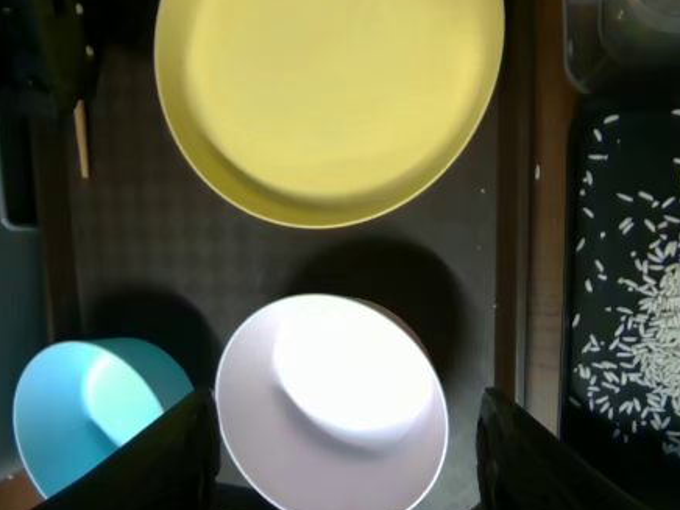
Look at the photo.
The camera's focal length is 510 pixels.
Check: point x=512, y=303 nearer than 4 inches to camera? (Y/N)
N
Depth of point x=506, y=292 from the viewer?
about 10.1 inches
I'd like the distance from the camera to point x=407, y=133.
about 10.2 inches
What's the 3D distance point x=512, y=303 to point x=407, y=133?
about 4.0 inches
How much farther from the camera is point x=248, y=3 than point x=577, y=3?
about 1.9 inches
What distance is point x=496, y=478 from the camera at?
about 3.5 inches
